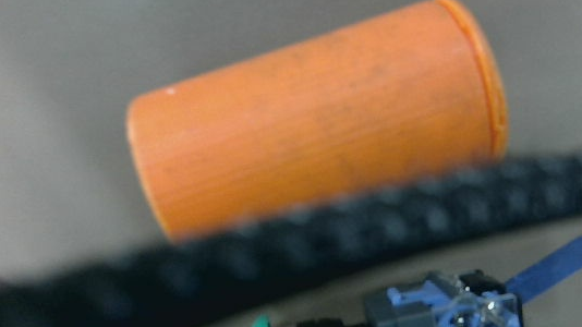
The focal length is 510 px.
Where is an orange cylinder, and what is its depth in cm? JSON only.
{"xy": [389, 99], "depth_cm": 10.9}
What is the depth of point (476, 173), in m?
0.134
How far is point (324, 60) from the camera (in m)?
0.112
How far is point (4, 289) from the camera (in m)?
0.145
